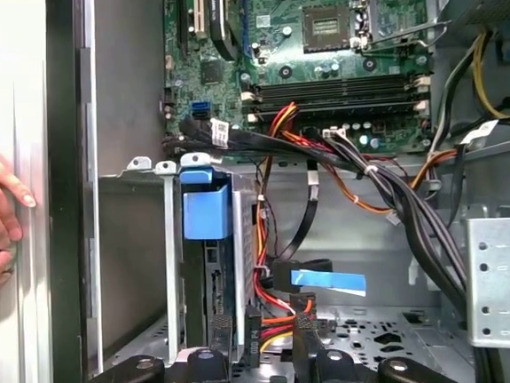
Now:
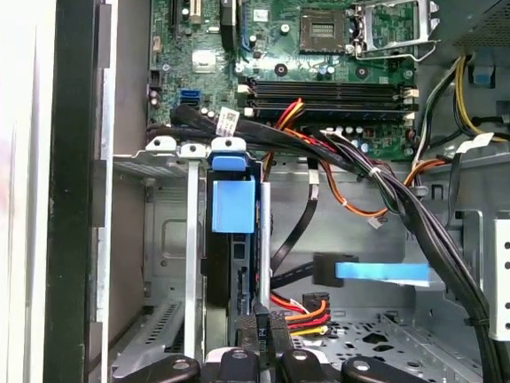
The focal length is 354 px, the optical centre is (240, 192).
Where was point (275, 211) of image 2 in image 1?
[288, 211]
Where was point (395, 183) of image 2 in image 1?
[393, 180]
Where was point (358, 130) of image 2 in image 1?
[366, 125]
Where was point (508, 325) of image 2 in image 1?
[486, 330]
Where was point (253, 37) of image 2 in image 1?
[255, 44]
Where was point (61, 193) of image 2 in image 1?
[57, 211]
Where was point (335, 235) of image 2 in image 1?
[353, 233]
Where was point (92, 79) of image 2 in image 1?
[76, 114]
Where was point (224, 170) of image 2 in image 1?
[193, 183]
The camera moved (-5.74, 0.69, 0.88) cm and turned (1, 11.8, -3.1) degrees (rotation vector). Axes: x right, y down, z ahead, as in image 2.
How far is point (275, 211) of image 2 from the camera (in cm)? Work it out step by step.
In image 1: (288, 211)
Lens distortion: small
Corrected for the turn = (288, 211) rotated by (-1, -11.8, 3.1) degrees = (214, 218)
Disparity in x = 214 − 275 = -61 px
Pixels from centre = 214 − 240 = -26 px
Depth = (focal length × move right − pixels from centre × move ahead) / disparity = (354 × (-5.74) − (-26) × 0.88) / (-61) = (-2031.96 − (-22.88)) / (-61) = -2009.08 / (-61) = 32.9 cm
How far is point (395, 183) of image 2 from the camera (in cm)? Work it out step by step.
In image 1: (393, 180)
Lens distortion: small
Corrected for the turn = (393, 180) rotated by (-1, -11.8, 3.1) degrees = (313, 193)
Disparity in x = 313 − 395 = -82 px
Pixels from centre = 313 − 240 = 73 px
Depth = (focal length × move right − pixels from centre × move ahead) / disparity = (354 × (-5.74) − 73 × 0.88) / (-82) = (-2031.96 − 64.24) / (-82) = -2096.2 / (-82) = 25.6 cm
